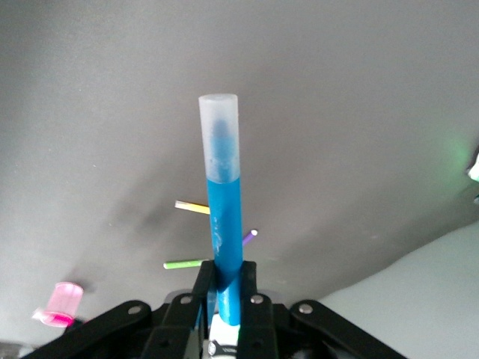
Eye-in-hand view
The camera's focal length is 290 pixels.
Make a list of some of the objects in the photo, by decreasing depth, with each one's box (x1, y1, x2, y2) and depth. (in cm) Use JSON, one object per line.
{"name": "pink plastic cup", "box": [34, 282, 83, 328], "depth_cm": 88.1}
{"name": "green marker", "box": [163, 259, 210, 269], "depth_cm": 85.3}
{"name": "purple marker", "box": [242, 230, 258, 246], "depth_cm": 76.0}
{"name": "yellow marker", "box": [175, 200, 210, 215], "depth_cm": 67.8}

